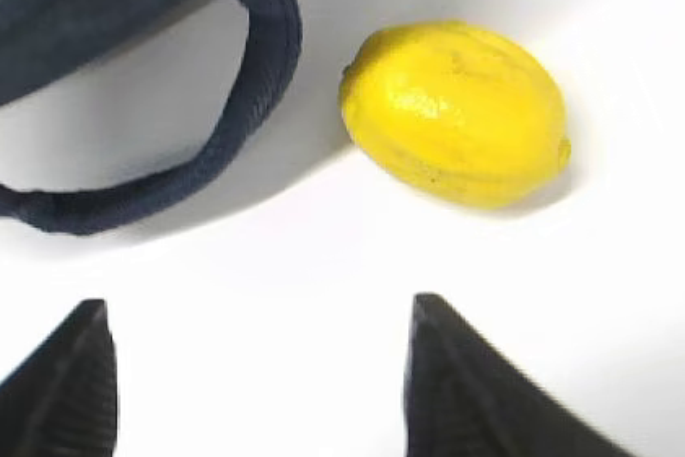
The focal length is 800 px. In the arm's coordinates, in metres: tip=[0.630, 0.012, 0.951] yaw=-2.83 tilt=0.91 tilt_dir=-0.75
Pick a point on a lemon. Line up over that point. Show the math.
Lemon: at (454, 111)
Spot straight below the gripper: (527, 407)
Error right in the image ≈ -0.001 m
Error up in the image ≈ 0.088 m
Image right, in the arm's axes = (cos(yaw), sin(yaw)) = (cos(-2.83), sin(-2.83)) = (-0.952, -0.307)
Image up, in the arm's axes = (-sin(yaw), cos(yaw)) = (0.307, -0.952)
Move = error right * image right + error up * image up = -0.001 * (-0.952, -0.307) + 0.088 * (0.307, -0.952) = (0.028, -0.083) m
Goal = tip + move = (0.630, 0.012) + (0.028, -0.083) = (0.658, -0.071) m
Length of the move = sqrt(0.028^2 + (-0.083)^2) = 0.088 m
Already lined up (within 0.02 m)? 0.088 >= 0.02, so no
